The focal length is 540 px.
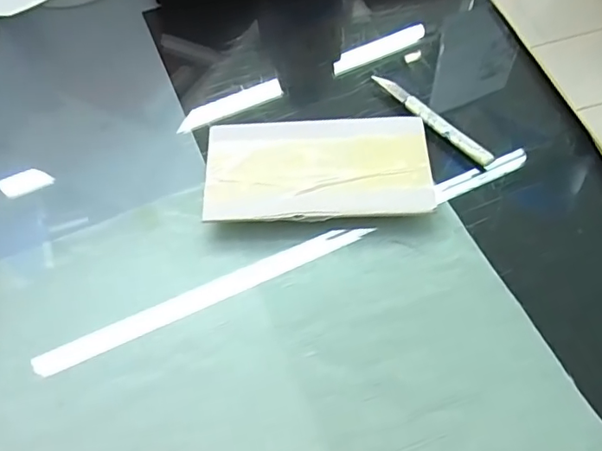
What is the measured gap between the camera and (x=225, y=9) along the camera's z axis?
58.6 cm

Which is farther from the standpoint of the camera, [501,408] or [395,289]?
[395,289]

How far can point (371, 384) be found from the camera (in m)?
0.304

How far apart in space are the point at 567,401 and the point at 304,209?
18.7cm

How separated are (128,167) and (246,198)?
0.225 m

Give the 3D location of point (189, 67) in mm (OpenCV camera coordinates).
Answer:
(-115, -163, 565)

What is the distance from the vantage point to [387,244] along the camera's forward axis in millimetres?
353

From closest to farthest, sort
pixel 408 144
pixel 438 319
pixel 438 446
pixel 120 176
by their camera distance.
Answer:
pixel 438 446 → pixel 438 319 → pixel 408 144 → pixel 120 176

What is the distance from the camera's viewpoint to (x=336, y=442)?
291 mm

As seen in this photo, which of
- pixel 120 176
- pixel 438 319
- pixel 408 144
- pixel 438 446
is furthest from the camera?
pixel 120 176

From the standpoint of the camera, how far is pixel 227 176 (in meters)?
0.371

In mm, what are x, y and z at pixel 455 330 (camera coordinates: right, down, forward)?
(89, 61, 313)

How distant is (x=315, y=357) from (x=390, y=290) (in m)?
0.061

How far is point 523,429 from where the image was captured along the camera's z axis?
11.30 inches

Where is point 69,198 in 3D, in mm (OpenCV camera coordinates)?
(-218, -26, 516)

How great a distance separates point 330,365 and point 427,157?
155 mm

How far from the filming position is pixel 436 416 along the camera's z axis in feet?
0.963

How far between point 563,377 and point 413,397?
0.279 feet

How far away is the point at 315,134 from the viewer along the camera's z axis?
38.4cm

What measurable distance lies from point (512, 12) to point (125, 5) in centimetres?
34.6

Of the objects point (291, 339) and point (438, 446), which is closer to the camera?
point (438, 446)

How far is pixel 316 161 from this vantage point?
0.371 metres

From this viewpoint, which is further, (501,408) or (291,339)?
(291,339)
